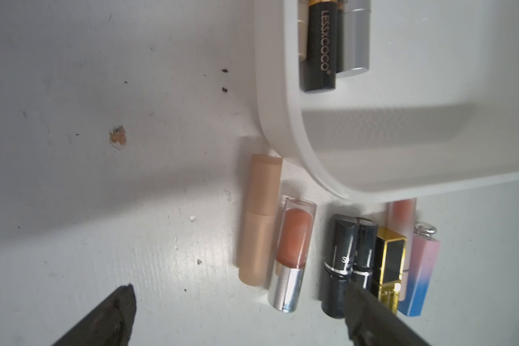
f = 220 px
### left or right to line up w/ the beige tube?
right

### Along the approach direction, how far is the beige tube past the fingertips? (in inches) Just the number.
2.2

